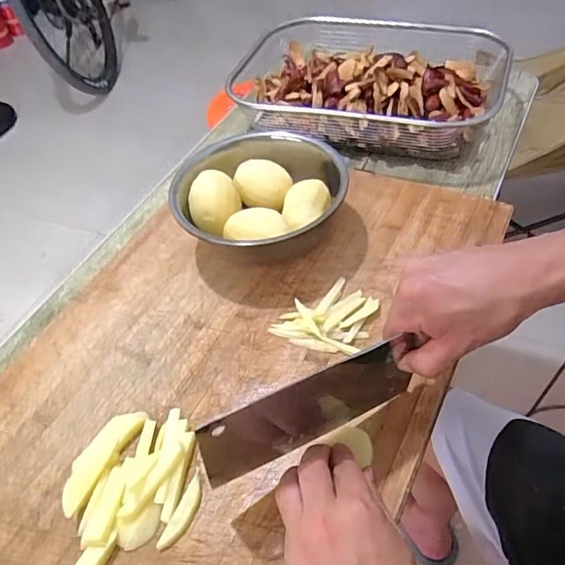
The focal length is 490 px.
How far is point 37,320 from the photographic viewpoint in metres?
0.567

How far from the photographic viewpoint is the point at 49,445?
0.432m

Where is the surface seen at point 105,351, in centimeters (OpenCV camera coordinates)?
(-17.0, 7.2, 49.6)

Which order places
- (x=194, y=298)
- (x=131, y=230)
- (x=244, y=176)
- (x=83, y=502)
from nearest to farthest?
(x=83, y=502) < (x=194, y=298) < (x=244, y=176) < (x=131, y=230)

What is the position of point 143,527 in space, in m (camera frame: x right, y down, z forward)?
(-0.104, 0.187, 0.360)

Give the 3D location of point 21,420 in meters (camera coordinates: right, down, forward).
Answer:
(-0.231, 0.128, 0.454)

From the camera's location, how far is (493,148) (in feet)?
2.214

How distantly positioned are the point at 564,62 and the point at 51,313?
5.005ft

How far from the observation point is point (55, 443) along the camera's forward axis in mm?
432

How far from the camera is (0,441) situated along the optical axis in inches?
17.35

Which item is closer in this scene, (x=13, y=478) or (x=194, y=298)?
(x=13, y=478)

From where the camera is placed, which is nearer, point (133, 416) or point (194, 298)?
point (133, 416)

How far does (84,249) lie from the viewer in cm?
179.7

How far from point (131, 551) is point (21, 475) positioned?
0.126 meters

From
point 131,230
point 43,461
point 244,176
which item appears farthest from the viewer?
point 131,230

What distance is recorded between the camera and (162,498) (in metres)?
0.368

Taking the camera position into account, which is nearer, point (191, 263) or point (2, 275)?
point (191, 263)

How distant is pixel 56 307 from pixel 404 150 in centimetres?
47.0

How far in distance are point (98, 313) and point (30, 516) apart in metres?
0.206

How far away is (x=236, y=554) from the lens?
0.341m

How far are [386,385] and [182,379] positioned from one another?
0.618ft

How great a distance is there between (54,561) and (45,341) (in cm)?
22.1

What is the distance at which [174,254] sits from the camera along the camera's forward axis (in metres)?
0.577
